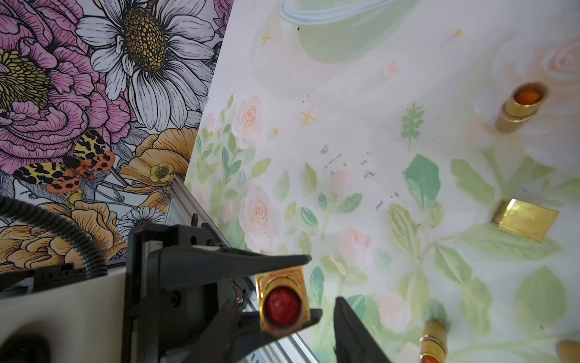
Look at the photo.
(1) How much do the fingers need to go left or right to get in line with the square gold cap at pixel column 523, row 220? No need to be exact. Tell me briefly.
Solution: Probably 8 in to the right.
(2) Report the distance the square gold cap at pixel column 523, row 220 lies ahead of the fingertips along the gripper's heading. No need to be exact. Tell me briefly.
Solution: Roughly 3 in.
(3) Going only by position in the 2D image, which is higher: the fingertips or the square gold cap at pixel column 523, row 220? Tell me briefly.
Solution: In the 2D image, the square gold cap at pixel column 523, row 220 appears higher than the fingertips.
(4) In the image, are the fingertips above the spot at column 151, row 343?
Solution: Yes.
